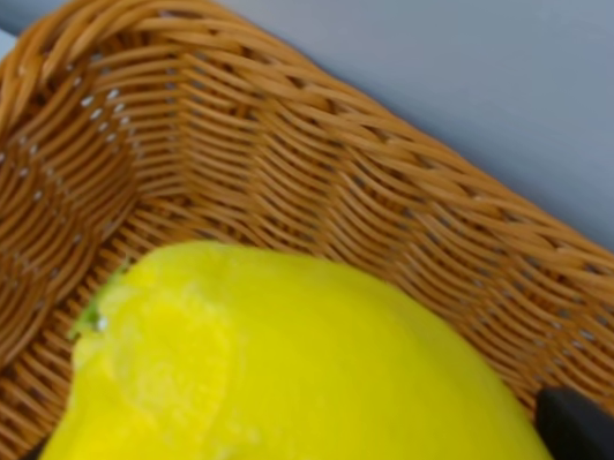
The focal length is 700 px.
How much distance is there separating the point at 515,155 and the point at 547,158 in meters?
0.011

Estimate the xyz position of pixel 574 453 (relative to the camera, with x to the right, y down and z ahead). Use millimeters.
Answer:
(41, 34, 107)

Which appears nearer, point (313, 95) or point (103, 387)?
point (103, 387)

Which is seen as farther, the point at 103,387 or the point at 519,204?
the point at 519,204

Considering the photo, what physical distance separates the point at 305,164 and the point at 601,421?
163 millimetres

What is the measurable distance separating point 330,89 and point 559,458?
15.4cm

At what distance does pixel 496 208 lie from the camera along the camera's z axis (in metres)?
0.233

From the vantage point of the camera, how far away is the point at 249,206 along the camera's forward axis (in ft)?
0.887

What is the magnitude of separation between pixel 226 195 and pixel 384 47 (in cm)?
8.7

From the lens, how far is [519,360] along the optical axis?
0.259m

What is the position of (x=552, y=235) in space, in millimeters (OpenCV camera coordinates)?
(81, 2, 233)

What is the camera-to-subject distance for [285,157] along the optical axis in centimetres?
25.3

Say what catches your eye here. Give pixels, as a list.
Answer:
- lemon (287, 396)

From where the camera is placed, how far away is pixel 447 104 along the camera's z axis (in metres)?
0.232

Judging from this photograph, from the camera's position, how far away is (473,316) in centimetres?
25.7

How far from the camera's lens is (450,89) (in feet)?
0.738

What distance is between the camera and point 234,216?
0.898ft

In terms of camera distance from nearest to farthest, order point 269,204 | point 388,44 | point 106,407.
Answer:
point 106,407 < point 388,44 < point 269,204
